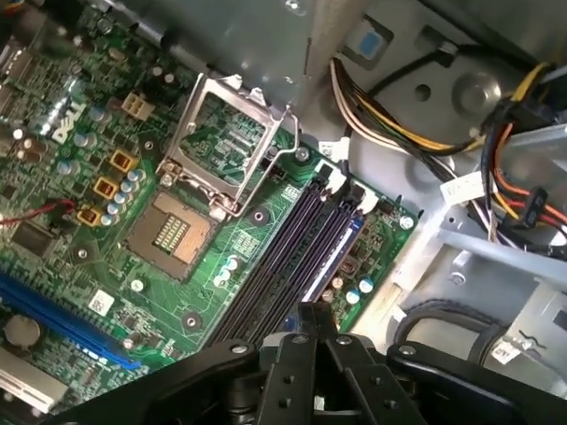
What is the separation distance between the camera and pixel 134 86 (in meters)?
0.208

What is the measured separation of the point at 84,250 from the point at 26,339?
6.1 cm

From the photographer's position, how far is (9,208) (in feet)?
0.701

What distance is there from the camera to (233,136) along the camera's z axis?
0.210 metres

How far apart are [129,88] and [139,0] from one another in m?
0.048

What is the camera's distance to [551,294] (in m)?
0.173

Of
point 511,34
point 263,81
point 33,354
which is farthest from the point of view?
point 33,354

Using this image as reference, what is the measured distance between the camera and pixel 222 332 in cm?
21.3

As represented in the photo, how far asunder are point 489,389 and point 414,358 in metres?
0.022

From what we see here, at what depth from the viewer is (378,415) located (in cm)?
7.5

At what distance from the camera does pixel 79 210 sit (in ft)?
0.677

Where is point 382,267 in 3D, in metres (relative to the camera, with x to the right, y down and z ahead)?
(0.058, 0.032, 0.215)

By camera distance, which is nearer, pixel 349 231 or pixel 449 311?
pixel 349 231

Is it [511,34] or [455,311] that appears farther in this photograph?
[455,311]

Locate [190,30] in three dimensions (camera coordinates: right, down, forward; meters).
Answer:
(-0.043, -0.083, 0.168)

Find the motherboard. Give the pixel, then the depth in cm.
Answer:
[258,214], 21.3 cm

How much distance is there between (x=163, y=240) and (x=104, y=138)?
0.219ft

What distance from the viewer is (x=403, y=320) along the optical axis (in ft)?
0.748
